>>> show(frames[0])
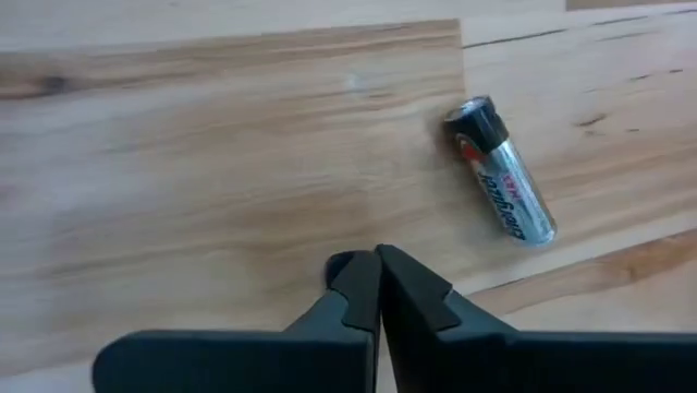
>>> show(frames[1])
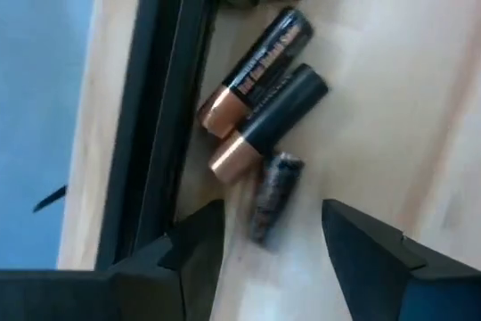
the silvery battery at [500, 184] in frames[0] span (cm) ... 5
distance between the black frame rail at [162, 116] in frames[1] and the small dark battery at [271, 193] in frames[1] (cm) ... 5
